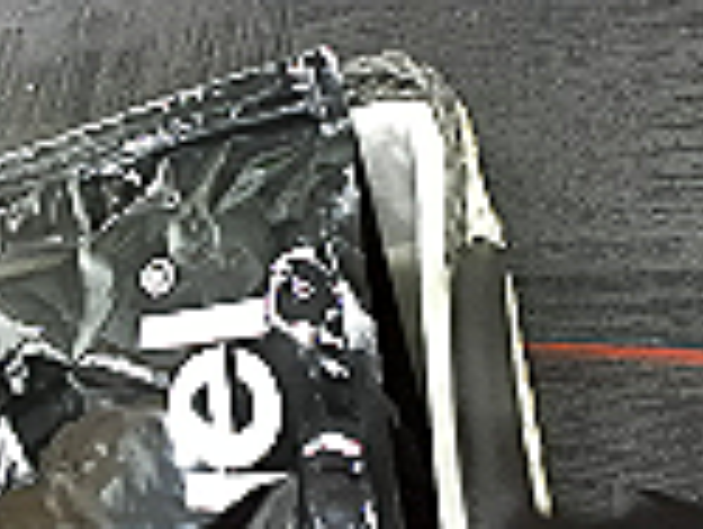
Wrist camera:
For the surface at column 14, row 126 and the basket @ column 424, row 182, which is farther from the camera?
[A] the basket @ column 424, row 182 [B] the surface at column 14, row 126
[B] the surface at column 14, row 126
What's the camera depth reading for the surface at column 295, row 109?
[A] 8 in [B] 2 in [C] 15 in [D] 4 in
[A] 8 in
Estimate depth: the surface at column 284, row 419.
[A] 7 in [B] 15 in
[A] 7 in
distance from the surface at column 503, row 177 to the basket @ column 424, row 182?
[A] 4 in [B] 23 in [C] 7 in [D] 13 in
[C] 7 in
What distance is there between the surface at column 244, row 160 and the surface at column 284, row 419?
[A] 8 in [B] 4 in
[B] 4 in
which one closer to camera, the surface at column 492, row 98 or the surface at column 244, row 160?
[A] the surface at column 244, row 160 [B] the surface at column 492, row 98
[A] the surface at column 244, row 160
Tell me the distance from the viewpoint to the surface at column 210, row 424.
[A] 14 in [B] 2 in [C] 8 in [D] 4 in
[C] 8 in
